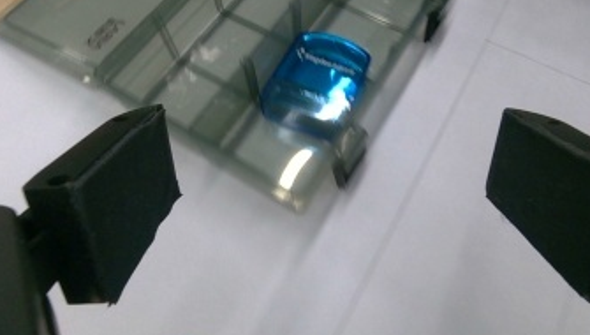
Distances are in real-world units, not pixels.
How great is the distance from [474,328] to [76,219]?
0.611 feet

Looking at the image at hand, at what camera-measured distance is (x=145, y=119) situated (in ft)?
0.28

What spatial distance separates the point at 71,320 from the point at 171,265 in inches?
2.14

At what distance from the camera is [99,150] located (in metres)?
0.07

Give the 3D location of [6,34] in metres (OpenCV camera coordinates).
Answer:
(-0.198, -0.091, 0.265)

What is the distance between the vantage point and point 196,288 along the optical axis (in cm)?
19.9

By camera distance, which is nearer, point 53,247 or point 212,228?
point 53,247

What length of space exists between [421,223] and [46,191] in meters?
0.18

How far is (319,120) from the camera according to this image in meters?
0.22

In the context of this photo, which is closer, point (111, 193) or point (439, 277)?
point (111, 193)

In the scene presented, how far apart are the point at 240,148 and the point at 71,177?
0.532 feet

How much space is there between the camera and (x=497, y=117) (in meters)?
0.23

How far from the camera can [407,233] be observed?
8.05 inches

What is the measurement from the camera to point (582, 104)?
232mm

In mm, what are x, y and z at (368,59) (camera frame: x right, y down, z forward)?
(45, -66, 231)

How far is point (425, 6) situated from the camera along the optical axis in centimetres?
22.1

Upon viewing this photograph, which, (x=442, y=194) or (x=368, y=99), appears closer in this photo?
(x=442, y=194)

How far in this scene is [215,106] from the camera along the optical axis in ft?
0.78

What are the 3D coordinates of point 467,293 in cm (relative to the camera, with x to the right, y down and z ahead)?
(8.8, 6.4, 19.1)

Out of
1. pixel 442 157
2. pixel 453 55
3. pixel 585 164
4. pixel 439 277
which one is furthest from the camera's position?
pixel 453 55

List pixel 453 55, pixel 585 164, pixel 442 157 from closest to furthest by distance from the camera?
pixel 585 164 → pixel 442 157 → pixel 453 55

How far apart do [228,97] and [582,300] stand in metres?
0.22

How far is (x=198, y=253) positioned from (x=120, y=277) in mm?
131
